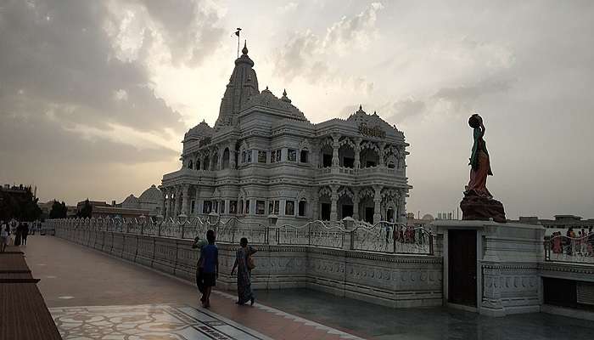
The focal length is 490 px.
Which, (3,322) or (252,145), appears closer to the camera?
(3,322)

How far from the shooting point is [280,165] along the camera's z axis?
38688mm

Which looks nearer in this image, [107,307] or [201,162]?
[107,307]

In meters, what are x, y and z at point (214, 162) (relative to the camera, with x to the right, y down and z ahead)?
(-8.19, -0.71, 48.12)

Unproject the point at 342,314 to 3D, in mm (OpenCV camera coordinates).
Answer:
(1092, 3459, 11688)

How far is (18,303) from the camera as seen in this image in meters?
10.4

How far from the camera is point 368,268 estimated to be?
549 inches

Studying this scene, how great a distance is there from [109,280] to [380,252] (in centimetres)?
906

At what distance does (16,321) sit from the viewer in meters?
8.41

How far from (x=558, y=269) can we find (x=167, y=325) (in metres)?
10.00

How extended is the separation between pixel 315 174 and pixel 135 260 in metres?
18.3

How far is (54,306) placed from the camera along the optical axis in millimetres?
10898

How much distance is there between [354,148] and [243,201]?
32.7ft

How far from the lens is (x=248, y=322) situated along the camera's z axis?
10.1 metres

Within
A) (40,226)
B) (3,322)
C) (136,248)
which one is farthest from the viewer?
(40,226)

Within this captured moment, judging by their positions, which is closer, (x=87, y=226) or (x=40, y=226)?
(x=87, y=226)

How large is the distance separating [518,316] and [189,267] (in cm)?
1088

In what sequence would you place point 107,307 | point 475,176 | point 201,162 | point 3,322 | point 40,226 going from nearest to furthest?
1. point 3,322
2. point 107,307
3. point 475,176
4. point 201,162
5. point 40,226

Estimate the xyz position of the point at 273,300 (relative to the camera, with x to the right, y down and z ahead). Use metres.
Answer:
(-0.65, 3.61, 13.48)

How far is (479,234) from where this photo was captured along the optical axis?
12.7 m

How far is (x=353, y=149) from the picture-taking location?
41.1 meters

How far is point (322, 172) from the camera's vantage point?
1513 inches

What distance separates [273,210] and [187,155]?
19.8m
